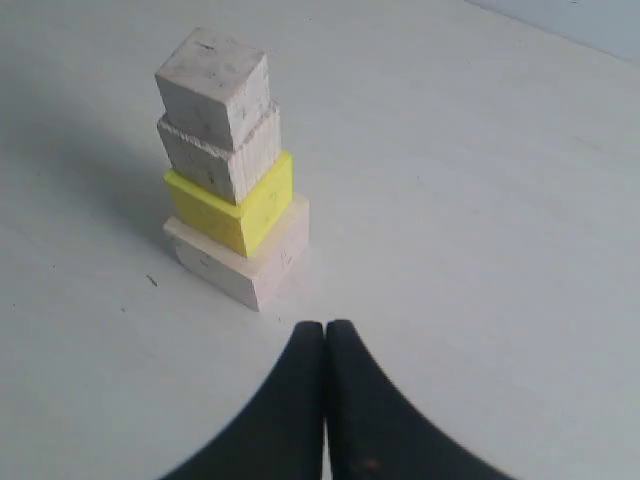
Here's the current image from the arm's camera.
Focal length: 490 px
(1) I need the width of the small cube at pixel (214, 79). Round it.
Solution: 6 centimetres
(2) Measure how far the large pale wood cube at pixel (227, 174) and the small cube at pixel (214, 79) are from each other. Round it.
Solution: 6 centimetres
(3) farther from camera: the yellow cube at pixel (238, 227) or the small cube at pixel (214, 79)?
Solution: the yellow cube
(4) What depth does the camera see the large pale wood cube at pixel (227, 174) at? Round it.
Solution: 28 centimetres
